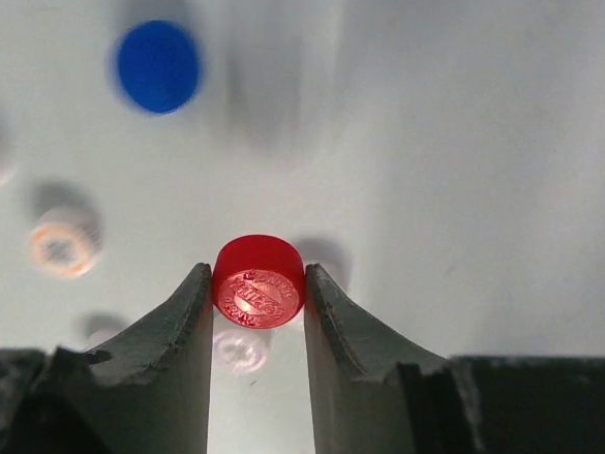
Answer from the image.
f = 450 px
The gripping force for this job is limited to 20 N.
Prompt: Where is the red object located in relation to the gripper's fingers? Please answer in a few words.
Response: Between the two fingertips

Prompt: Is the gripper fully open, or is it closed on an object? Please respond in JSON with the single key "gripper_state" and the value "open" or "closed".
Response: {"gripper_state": "closed"}

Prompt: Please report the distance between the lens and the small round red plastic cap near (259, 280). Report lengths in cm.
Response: around 13.5 cm

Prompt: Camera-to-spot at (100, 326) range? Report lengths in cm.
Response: around 21.8 cm

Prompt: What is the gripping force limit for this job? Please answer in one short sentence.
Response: The gripping force limit is 20 N.

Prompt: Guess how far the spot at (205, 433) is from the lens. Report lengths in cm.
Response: around 12.0 cm

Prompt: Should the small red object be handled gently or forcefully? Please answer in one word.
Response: Gently

